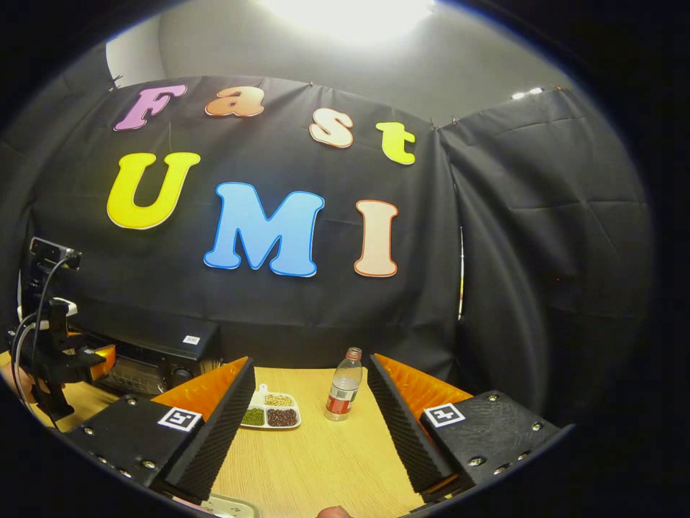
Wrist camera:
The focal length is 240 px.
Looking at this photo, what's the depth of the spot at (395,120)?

897mm

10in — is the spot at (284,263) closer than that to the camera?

No

